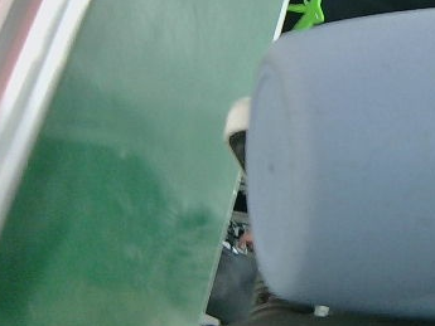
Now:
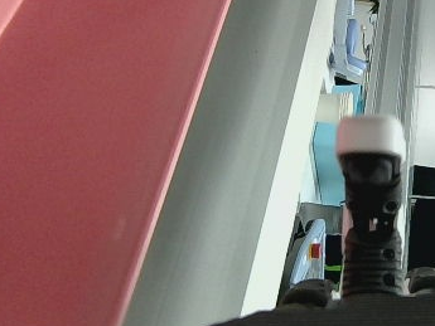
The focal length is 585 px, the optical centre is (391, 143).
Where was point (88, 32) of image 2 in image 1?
out of view
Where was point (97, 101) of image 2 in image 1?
out of view
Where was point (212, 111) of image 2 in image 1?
out of view
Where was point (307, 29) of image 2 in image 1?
out of view
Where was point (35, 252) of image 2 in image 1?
out of view
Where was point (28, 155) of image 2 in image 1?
out of view
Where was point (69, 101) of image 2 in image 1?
out of view
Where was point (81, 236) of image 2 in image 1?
out of view
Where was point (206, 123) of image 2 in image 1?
out of view
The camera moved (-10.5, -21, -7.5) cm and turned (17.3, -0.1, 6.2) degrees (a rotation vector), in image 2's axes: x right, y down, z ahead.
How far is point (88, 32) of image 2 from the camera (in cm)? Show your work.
In image 1: out of view, so can't triangulate
Depth ≈ 28.1 cm
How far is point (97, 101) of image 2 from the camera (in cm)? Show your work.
In image 1: out of view, so can't triangulate
Depth ≈ 25.8 cm
